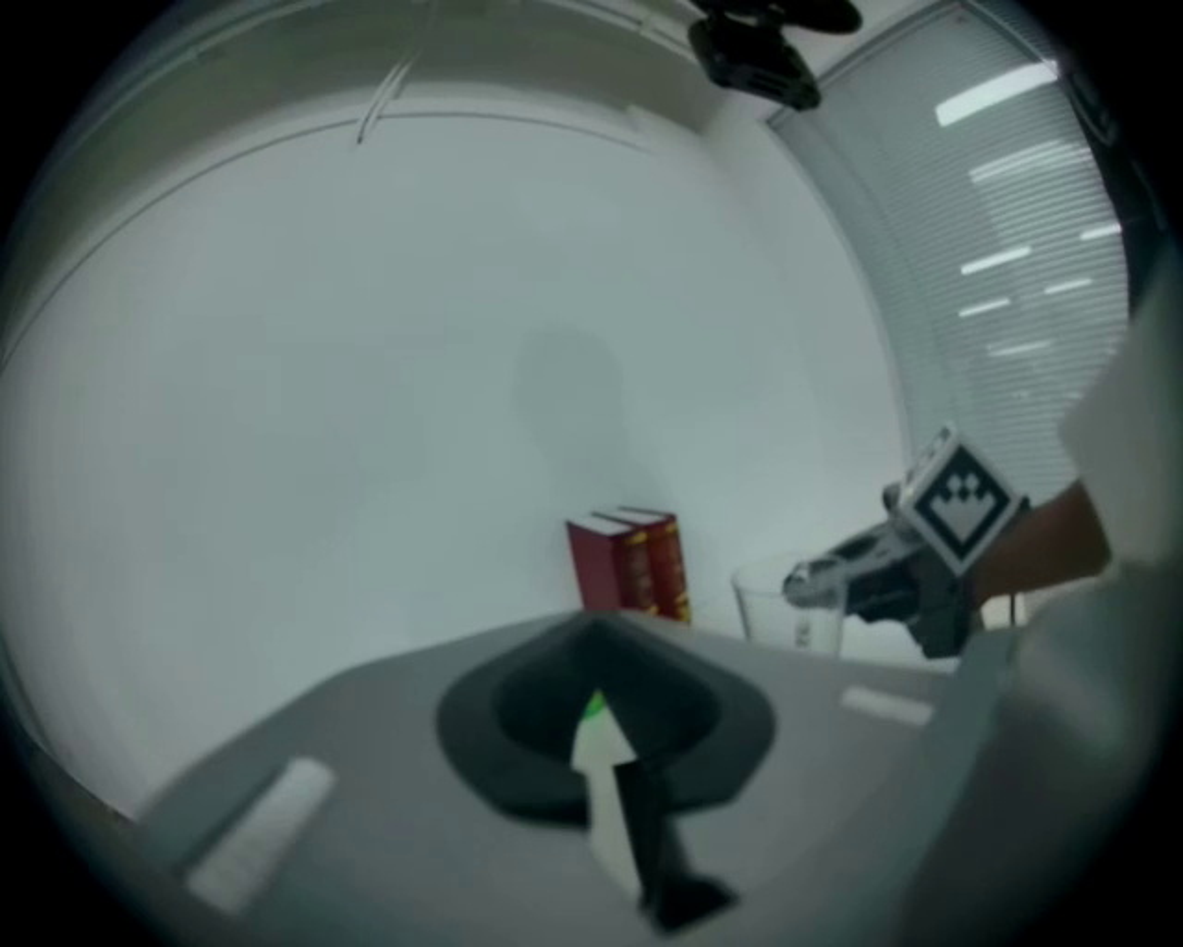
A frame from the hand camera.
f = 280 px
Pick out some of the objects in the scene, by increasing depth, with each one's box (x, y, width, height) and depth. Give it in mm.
red book: [567, 516, 91, 98], 313 mm
red book: [597, 507, 94, 116], 330 mm

